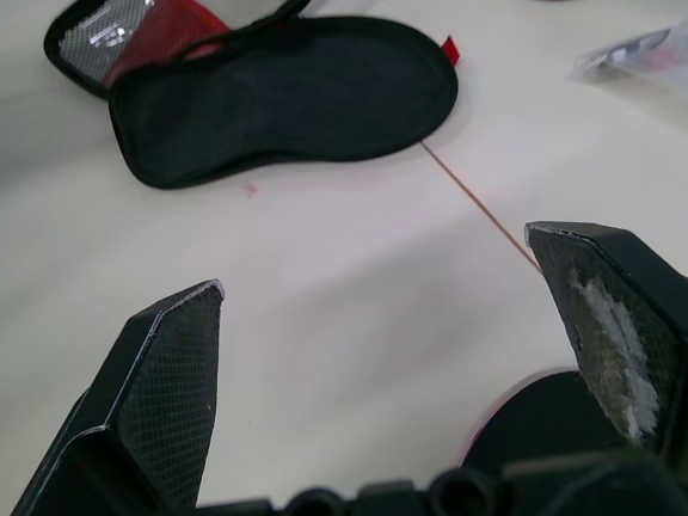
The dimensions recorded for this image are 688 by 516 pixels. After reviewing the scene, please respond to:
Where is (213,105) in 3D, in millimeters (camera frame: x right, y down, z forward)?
(-93, -109, 330)

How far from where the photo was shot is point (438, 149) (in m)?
0.342

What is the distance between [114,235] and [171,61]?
159 mm

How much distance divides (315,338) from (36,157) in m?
0.215

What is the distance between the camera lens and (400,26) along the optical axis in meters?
0.403

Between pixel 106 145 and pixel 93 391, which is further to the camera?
pixel 106 145

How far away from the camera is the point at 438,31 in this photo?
41.8 centimetres

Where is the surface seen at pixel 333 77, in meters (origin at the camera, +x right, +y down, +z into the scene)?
(-0.008, -0.142, 0.365)

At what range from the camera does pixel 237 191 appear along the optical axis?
0.296m

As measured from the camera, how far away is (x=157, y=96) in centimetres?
32.8

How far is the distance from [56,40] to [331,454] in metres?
0.358

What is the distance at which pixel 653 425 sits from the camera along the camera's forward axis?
0.067 metres

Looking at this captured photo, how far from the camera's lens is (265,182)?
304 mm

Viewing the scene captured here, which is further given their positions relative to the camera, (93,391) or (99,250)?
(99,250)

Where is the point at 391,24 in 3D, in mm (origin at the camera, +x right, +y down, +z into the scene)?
(41, -202, 403)

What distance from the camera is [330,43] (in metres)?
0.386

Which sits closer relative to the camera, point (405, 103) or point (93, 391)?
point (93, 391)

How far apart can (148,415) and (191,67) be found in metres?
0.339

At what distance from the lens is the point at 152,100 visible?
32.5 centimetres

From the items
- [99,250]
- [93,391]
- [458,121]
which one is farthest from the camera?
[458,121]

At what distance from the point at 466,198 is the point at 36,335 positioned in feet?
0.876

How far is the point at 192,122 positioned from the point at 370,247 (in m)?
0.153

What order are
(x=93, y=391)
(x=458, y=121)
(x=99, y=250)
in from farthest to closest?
(x=458, y=121) > (x=99, y=250) > (x=93, y=391)
